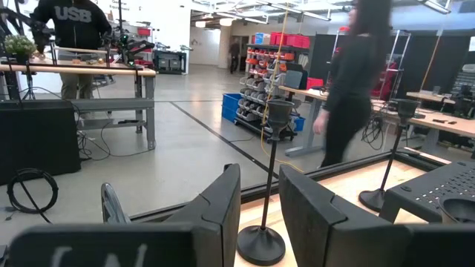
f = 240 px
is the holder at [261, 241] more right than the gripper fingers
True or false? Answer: true
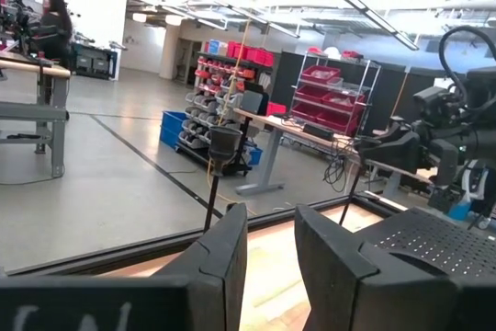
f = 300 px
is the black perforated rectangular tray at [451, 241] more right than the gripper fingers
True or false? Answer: true
